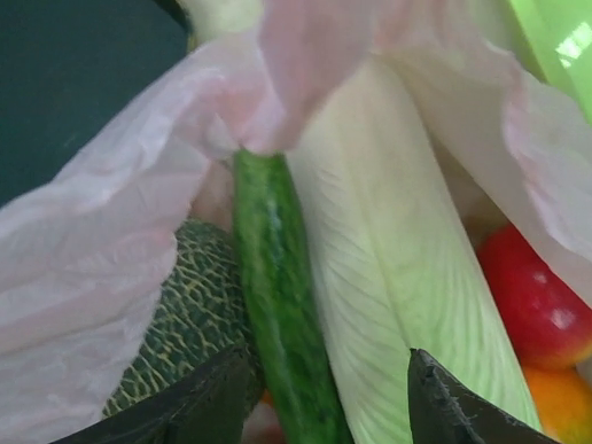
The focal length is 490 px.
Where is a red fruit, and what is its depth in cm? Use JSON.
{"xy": [538, 306], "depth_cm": 21.7}
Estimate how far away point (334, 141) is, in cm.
20.4
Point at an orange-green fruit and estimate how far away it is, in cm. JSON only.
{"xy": [571, 410], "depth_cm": 23.9}
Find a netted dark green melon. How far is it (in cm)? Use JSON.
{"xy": [194, 306], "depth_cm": 19.3}
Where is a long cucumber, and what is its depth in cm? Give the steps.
Location: (290, 341)
Opposite edges: (260, 361), (324, 344)
Size in the image = sqrt((324 - 260)^2 + (361 - 344)^2) = 66 px
Actual size: about 2.7 cm
Distance from the camera = focal length * actual size / size in the image = 490 * 2.7 / 66 = 20.0 cm
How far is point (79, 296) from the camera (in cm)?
17.8
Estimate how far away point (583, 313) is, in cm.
21.4
